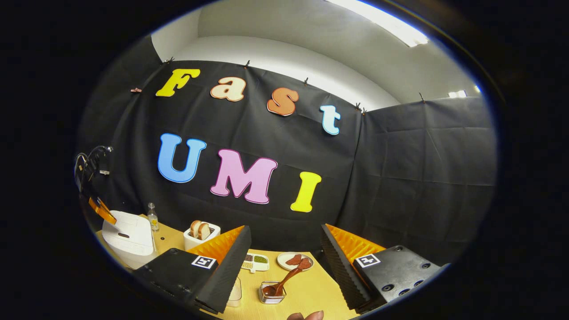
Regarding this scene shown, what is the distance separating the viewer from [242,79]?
0.887 meters

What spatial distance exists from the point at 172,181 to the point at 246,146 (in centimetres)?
55.2

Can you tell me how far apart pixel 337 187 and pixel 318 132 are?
485 mm

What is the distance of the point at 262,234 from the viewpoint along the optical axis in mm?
811

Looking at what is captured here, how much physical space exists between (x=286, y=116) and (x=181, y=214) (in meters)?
1.043

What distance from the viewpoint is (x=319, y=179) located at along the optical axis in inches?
37.93

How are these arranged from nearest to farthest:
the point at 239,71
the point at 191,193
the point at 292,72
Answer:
the point at 191,193 < the point at 239,71 < the point at 292,72

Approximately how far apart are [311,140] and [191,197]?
90.6cm

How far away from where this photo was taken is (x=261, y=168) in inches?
33.72

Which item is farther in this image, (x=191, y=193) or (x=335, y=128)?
(x=335, y=128)

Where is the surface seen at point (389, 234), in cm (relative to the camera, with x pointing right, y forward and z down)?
(63.4, 57.7, 49.2)

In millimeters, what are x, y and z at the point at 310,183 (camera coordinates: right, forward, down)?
(177, 941, 158)

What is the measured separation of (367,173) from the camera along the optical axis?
3.089 feet

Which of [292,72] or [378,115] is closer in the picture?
[378,115]

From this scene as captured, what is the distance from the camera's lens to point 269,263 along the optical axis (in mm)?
552

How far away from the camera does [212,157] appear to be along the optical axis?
0.787 m

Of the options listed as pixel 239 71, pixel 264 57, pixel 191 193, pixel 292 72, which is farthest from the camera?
pixel 292 72

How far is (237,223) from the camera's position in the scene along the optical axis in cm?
78.2

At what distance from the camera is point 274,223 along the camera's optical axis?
841 mm

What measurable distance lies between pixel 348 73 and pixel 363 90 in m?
0.384

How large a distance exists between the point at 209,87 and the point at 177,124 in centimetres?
37.2

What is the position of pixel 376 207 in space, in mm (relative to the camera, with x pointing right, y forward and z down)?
(613, 759, 336)

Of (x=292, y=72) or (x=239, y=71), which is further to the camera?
(x=292, y=72)
